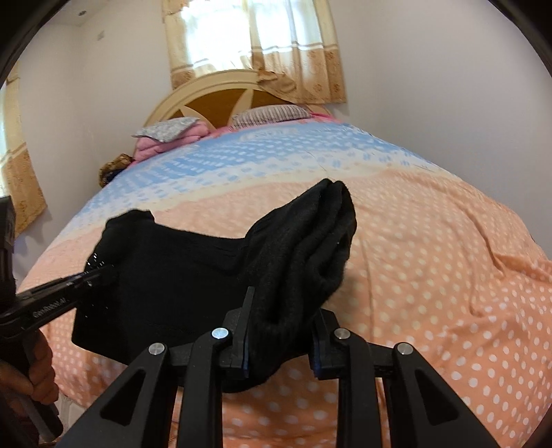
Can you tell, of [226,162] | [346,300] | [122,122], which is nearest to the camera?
[346,300]

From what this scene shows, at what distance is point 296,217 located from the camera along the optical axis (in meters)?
0.124

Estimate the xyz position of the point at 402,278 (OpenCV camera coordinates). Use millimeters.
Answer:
(133, 44, 194)

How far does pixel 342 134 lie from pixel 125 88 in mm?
2053

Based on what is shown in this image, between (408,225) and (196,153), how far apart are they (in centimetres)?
98.6

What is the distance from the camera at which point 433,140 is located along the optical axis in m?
1.023

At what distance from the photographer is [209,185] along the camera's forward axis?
535mm

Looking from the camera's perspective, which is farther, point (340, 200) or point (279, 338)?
point (340, 200)

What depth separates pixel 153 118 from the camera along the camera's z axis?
4.833ft

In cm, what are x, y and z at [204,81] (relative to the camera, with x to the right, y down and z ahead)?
(-62.8, -133.2, 136.1)

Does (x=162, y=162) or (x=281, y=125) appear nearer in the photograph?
(x=162, y=162)

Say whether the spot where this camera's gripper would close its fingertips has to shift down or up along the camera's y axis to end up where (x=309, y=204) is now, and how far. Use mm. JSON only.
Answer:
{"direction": "up", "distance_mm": 57}

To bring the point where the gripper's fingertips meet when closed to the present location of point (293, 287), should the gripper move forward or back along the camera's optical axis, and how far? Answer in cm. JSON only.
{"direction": "back", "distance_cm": 3.3}

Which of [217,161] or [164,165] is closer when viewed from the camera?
[217,161]

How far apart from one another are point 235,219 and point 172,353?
29.6 centimetres

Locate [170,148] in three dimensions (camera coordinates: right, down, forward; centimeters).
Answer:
(-74.4, -62.1, 123.6)

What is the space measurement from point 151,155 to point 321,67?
60.54 inches

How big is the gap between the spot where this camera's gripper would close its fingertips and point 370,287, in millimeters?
113

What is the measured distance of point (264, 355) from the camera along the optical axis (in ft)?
0.270

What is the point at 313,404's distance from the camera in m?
0.125

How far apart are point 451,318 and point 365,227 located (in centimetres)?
16.3

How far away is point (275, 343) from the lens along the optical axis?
8.1cm

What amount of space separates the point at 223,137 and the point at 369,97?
142.1cm

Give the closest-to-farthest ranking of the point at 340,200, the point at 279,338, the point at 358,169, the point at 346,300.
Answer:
the point at 279,338, the point at 340,200, the point at 346,300, the point at 358,169

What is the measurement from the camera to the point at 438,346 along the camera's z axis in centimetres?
13.1

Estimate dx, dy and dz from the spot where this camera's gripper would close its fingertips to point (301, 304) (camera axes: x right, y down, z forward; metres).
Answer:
(0.010, -0.006, -0.037)

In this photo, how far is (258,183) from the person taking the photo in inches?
19.14
